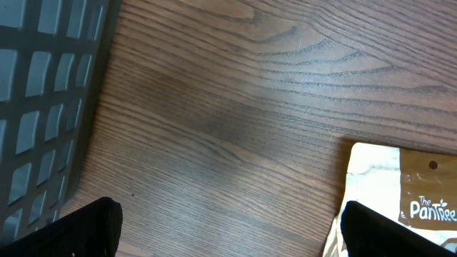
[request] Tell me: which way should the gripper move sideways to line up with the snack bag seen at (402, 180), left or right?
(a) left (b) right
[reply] b
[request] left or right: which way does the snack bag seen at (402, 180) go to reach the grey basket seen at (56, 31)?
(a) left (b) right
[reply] a
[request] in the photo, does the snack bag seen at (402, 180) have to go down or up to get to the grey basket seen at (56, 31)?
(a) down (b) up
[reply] b
